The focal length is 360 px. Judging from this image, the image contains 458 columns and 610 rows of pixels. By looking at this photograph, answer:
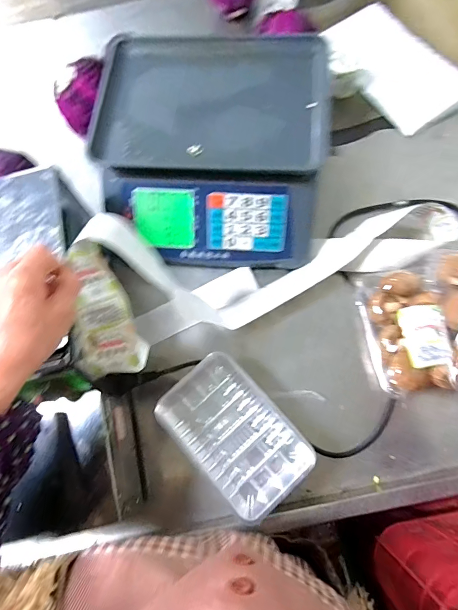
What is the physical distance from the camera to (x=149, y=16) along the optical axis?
0.75m

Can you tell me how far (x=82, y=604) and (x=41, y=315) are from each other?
0.646 feet

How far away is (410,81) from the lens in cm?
64.2

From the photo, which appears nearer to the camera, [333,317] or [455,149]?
[333,317]

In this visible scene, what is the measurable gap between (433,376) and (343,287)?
171 mm

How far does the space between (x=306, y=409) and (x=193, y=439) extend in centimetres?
16.7

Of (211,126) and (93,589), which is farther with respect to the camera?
(211,126)

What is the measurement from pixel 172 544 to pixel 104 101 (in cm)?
55.9

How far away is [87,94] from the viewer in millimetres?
583

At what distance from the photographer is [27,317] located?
0.28 m

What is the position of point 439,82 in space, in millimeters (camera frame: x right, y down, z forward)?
(367, -387, 628)

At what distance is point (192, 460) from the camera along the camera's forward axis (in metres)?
0.44

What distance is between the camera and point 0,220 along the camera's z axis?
446 mm

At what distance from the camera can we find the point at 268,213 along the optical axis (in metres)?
0.52

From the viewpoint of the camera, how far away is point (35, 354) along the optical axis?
291 millimetres

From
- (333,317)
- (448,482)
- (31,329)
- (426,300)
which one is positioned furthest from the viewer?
(333,317)

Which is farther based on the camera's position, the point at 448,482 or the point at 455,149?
the point at 455,149

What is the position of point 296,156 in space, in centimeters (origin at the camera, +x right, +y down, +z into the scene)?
(9.2, -20.1, 48.9)

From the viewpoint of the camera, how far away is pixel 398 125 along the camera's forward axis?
629mm

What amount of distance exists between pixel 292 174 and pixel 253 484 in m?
0.41

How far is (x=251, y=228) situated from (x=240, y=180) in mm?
70

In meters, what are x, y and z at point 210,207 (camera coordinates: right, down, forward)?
(-0.027, -0.143, 0.530)

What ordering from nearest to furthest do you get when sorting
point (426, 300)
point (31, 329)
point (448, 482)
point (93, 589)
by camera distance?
point (93, 589) → point (31, 329) → point (448, 482) → point (426, 300)
